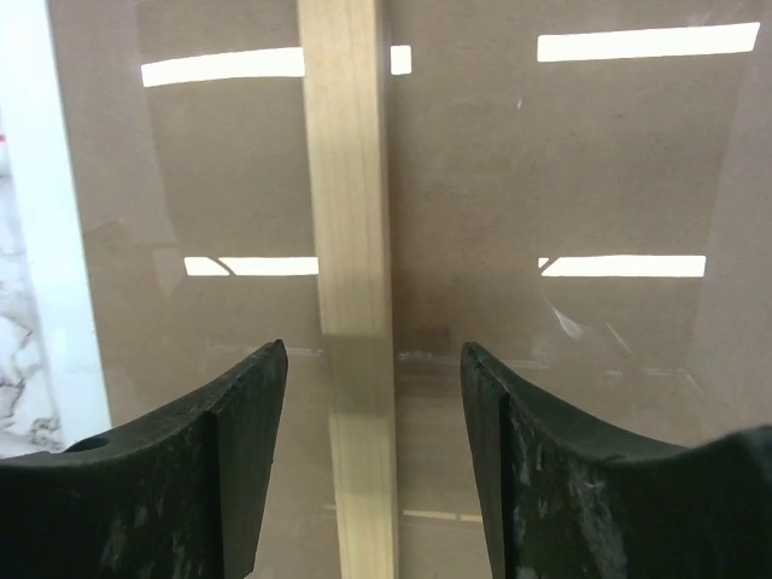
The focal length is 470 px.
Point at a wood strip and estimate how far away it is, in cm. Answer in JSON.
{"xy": [341, 36], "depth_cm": 12.8}
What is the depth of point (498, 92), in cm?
13.9
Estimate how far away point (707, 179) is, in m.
0.138
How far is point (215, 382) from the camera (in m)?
0.107
